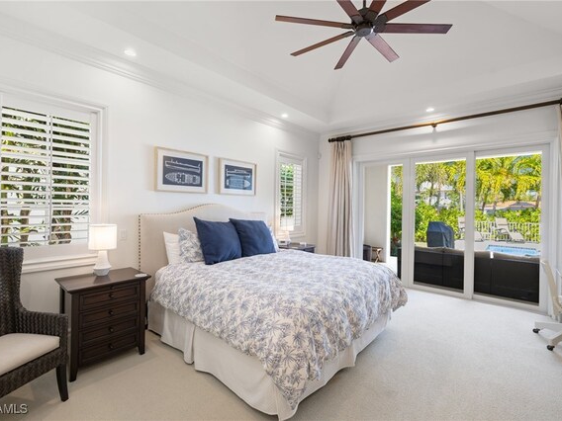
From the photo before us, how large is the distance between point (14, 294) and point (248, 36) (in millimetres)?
3452

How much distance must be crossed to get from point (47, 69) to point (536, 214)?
5.97m

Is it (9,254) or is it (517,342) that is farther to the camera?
(517,342)

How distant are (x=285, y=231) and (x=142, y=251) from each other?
8.04 feet

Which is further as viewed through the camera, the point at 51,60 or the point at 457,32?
the point at 457,32

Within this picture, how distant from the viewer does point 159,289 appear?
288 cm

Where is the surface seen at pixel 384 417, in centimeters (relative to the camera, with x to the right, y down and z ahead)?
(68, 137, 194)

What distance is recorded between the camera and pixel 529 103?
393cm

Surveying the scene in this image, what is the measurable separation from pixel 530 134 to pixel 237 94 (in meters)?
3.95

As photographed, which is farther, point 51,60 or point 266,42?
point 266,42

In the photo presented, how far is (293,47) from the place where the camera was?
387 cm

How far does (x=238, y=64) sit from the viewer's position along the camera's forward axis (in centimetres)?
362

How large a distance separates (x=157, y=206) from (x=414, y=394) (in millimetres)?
3128

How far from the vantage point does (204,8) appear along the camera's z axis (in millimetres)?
3020

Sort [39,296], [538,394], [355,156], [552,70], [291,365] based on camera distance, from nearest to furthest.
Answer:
[291,365]
[538,394]
[39,296]
[552,70]
[355,156]

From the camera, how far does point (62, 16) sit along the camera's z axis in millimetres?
2402

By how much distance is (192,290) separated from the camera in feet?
8.27

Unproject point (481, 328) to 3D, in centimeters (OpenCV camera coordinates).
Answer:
(230, 136, 340)

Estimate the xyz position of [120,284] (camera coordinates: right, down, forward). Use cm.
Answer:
(-140, 64, 252)

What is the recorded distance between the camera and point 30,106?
260cm

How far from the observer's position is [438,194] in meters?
4.81

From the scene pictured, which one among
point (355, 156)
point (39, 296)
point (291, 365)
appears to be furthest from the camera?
point (355, 156)

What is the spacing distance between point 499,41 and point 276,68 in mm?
2747
